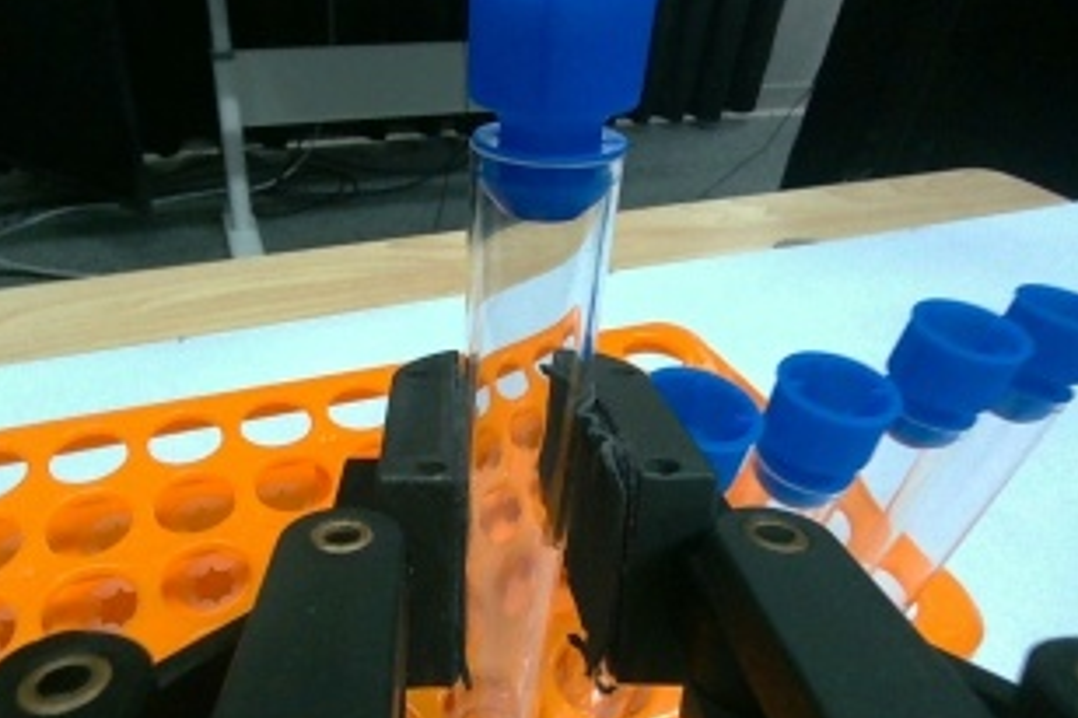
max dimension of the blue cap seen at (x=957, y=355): 0.023 metres
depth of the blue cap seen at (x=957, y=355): 0.107 metres
